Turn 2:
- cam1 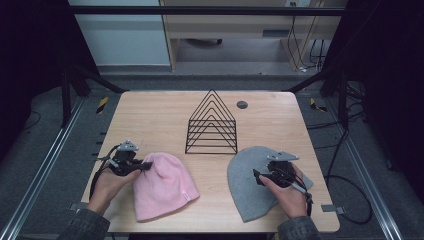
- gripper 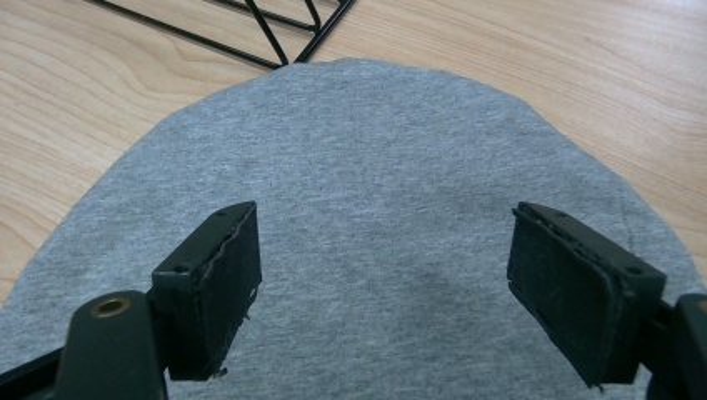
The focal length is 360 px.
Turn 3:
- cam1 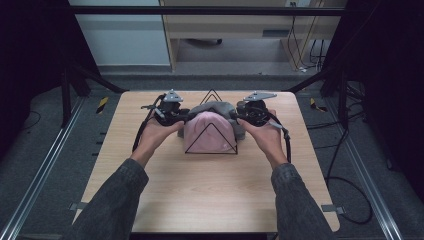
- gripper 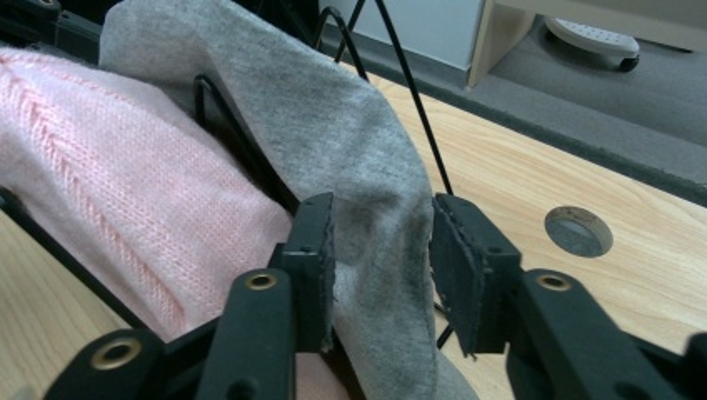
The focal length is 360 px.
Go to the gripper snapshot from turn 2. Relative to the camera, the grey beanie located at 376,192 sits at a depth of 15 cm.
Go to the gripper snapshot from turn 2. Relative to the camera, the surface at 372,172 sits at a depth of 15 cm.
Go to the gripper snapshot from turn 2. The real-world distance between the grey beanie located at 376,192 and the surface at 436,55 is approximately 9 cm.
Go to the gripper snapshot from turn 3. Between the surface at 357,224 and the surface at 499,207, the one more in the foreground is the surface at 357,224.
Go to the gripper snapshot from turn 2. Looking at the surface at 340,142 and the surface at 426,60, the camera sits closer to the surface at 340,142.
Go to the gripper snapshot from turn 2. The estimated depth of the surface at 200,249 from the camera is 7 cm.
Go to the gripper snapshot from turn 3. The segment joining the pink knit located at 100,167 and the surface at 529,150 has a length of 35 cm.
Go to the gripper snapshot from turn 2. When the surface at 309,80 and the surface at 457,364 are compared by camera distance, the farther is the surface at 309,80.
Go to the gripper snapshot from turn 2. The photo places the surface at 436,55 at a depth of 19 cm.
